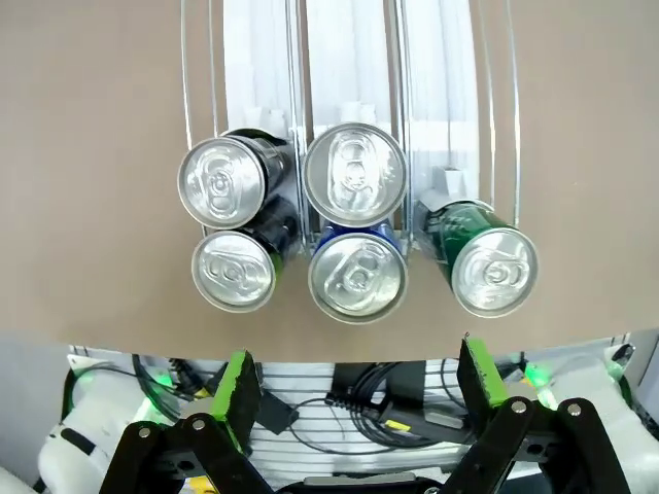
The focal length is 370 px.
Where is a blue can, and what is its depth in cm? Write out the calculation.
Position in the image: (357, 270)
Edges: (309, 275), (406, 271)
Apparent size = √((406 − 309)² + (275 − 271)²) = 97 px
True size ≈ 5.1 cm
Distance from the camera = focal length × true size / apparent size = 370 × 5.1 / 97 = 19.5 cm
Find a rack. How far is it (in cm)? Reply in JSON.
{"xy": [312, 66], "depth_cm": 28.4}
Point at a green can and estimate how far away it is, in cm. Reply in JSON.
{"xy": [486, 257], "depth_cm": 18.4}
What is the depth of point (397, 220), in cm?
32.1
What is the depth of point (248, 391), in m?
0.127
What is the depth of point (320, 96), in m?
0.291
